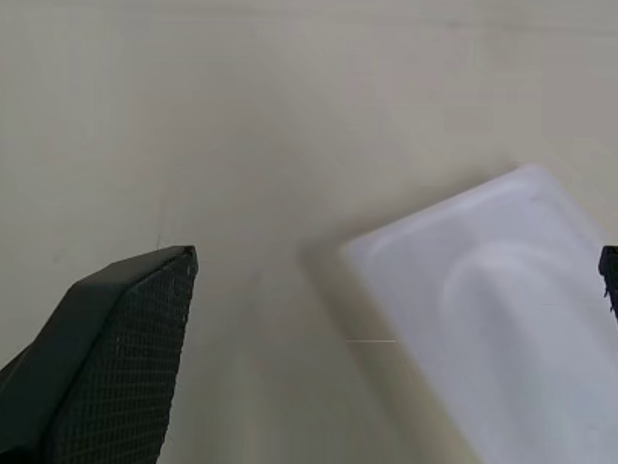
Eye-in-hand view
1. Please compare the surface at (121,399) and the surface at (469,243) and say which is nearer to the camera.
the surface at (121,399)
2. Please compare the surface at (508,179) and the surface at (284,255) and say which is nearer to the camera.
the surface at (284,255)
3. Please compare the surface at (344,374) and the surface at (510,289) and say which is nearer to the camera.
the surface at (344,374)
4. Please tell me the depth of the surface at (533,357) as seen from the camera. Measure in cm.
17.9 cm
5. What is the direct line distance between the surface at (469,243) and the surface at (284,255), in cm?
6.4 cm
